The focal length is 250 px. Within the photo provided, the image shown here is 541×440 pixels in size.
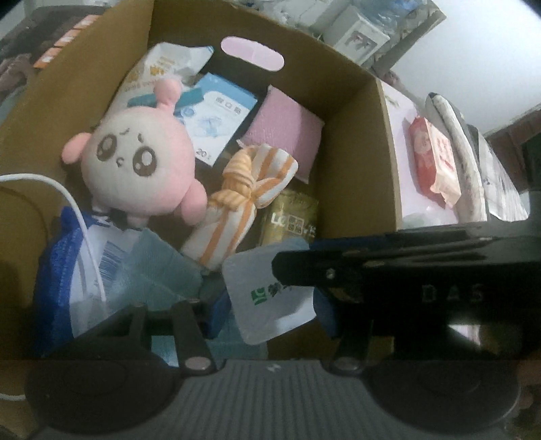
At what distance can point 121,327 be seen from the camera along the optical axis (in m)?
0.076

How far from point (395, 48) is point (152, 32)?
173.3 centimetres

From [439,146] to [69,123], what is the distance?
58.7 centimetres

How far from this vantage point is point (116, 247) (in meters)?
0.148

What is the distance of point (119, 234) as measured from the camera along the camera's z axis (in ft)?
0.523

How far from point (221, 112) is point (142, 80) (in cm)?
9.1

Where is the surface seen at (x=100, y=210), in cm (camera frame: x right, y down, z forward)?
(-13.8, -1.9, 16.8)

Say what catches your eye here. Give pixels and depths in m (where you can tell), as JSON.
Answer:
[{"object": "pale milk pouch", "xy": [271, 298]}, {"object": "red wipes pack", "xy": [436, 159], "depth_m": 0.401}, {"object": "blue box", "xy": [216, 115], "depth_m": 0.237}, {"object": "gold packet", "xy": [291, 217], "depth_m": 0.238}, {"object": "white cable", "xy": [85, 230]}, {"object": "pink bubble pouch", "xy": [287, 129], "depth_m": 0.267}]

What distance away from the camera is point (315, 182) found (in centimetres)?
28.6

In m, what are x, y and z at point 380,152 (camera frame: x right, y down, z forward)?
(0.100, -0.075, 0.212)

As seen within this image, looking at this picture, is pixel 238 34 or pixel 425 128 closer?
pixel 238 34

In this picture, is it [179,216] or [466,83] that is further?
[466,83]

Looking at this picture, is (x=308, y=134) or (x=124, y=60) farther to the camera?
(x=308, y=134)

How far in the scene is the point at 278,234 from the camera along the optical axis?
0.226m

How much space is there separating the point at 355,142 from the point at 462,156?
0.410 m

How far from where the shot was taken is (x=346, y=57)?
0.735 feet

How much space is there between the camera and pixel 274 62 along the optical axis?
24.8 centimetres

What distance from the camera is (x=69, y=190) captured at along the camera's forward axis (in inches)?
6.74
